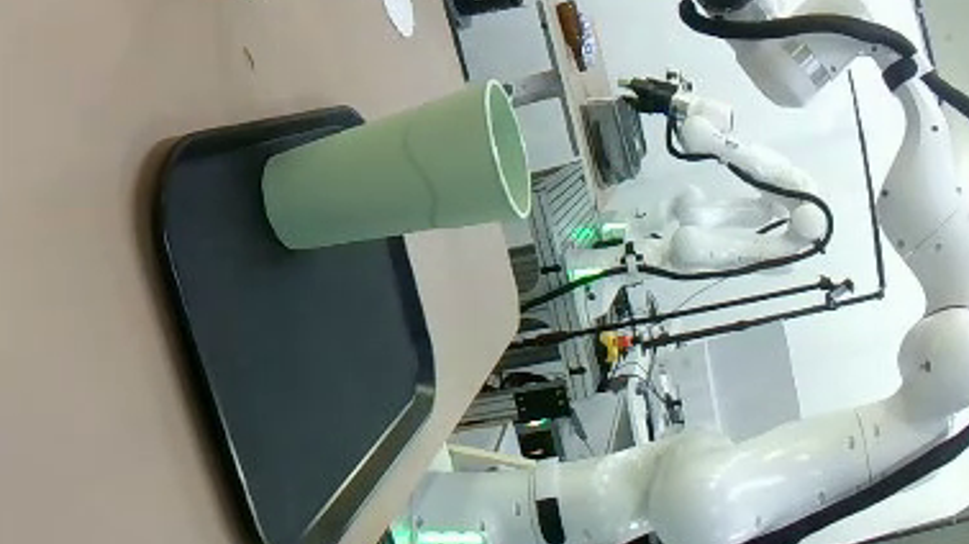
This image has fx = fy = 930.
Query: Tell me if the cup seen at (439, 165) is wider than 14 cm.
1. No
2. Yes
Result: 1
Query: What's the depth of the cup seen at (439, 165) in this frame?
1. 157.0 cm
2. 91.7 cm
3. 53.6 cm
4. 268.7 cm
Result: 3
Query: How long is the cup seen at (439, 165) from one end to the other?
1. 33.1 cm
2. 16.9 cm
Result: 2
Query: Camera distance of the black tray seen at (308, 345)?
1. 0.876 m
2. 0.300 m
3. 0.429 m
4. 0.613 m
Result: 4
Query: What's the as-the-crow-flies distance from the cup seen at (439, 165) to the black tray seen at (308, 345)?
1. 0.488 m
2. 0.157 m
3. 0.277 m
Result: 2
